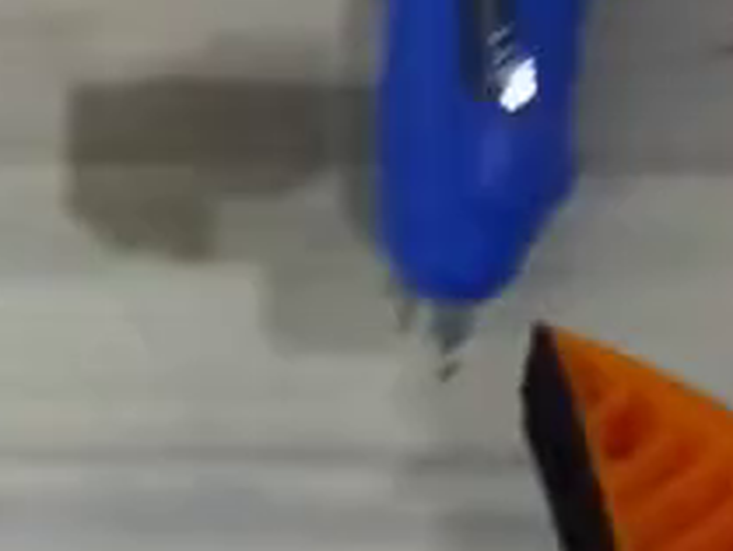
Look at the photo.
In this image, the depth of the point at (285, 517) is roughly 37.5 cm.
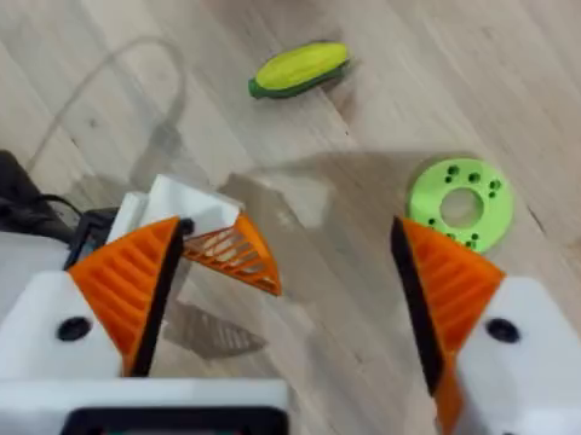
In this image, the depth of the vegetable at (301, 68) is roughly 38.8 cm.
